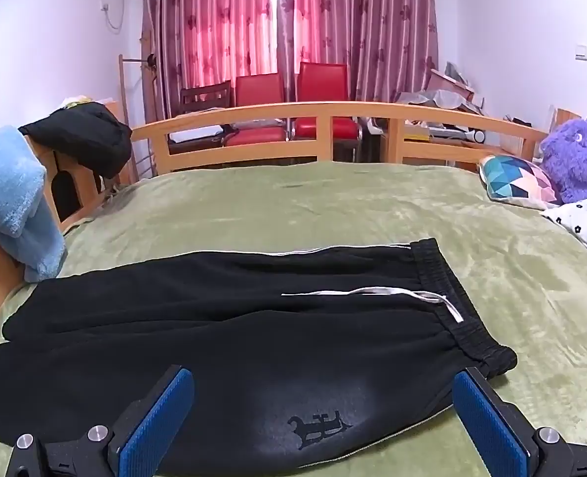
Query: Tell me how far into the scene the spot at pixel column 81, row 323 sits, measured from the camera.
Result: About 17.1 inches
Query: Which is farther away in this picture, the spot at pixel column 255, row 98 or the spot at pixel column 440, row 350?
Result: The spot at pixel column 255, row 98
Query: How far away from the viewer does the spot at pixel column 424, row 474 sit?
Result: About 8.7 inches
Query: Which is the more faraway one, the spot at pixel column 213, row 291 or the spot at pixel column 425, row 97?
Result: The spot at pixel column 425, row 97
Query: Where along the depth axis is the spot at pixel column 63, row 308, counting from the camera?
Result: About 18.8 inches
